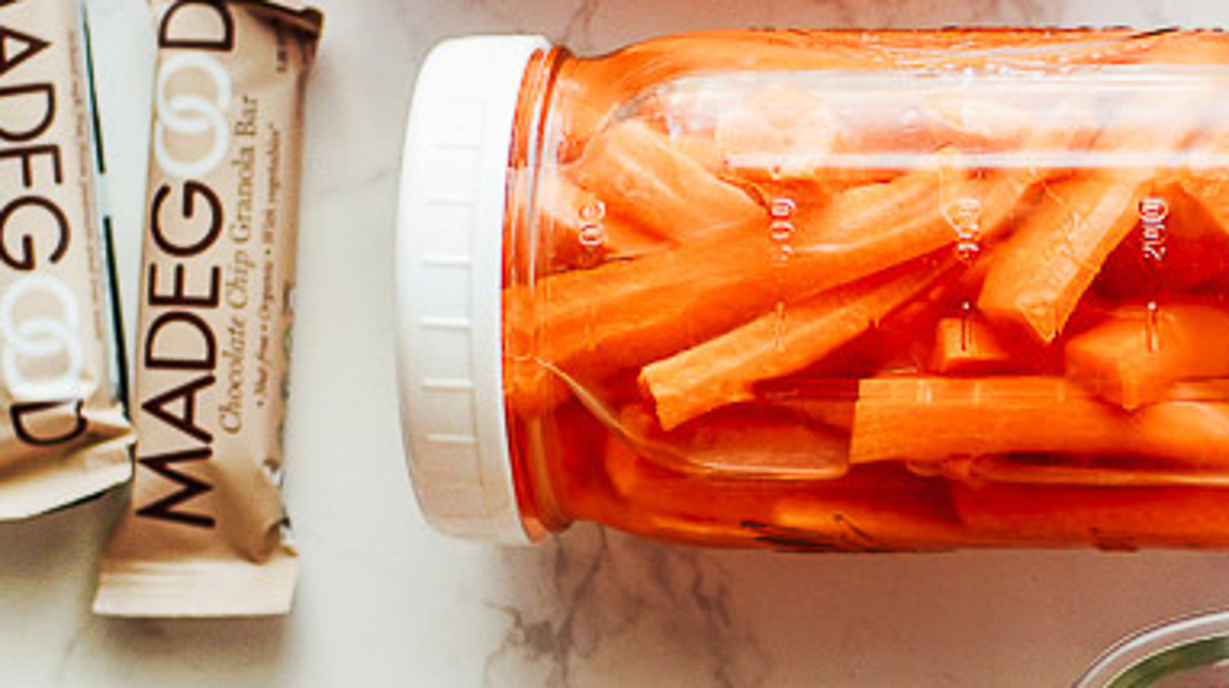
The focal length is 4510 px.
Checking: how far is the white plastic jar lid @ [458, 287] from my camera right now?
A. 184 millimetres B. 381 millimetres C. 792 millimetres
C
Can you tell how far the carrot stick @ [1060, 429] is from the camera?
A. 539 millimetres B. 793 millimetres
B
The carrot stick @ [1060, 429] is how far from the white plastic jar lid @ [458, 287]?
A. 228 millimetres B. 108 millimetres C. 52 millimetres D. 478 millimetres
B
